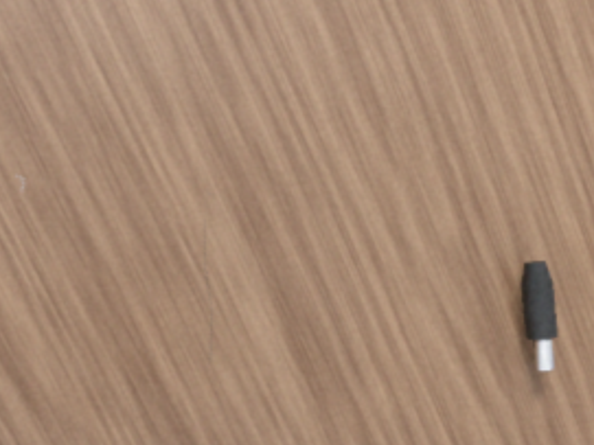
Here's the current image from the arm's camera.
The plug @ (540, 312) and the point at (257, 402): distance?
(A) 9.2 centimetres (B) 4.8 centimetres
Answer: (A)
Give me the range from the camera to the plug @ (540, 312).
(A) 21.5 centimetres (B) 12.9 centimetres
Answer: (A)
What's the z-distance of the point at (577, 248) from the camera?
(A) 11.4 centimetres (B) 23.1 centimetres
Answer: (B)
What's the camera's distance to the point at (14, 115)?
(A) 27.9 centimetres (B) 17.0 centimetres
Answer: (B)
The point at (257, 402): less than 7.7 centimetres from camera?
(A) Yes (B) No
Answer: (B)
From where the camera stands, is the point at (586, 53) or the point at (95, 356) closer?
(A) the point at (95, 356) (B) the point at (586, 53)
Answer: (A)
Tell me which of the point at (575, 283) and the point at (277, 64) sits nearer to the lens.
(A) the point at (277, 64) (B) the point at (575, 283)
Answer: (A)
